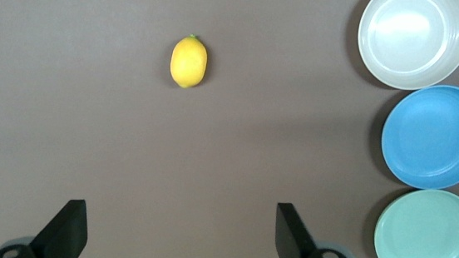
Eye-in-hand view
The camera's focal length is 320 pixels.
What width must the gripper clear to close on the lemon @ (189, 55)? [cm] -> roughly 6.1 cm
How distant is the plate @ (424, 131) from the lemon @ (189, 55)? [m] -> approx 0.468 m
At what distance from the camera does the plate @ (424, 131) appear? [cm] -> Depth: 60.6 cm.
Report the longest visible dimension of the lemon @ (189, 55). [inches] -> around 3.4 in
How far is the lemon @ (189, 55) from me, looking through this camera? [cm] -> About 54.3 cm from the camera.
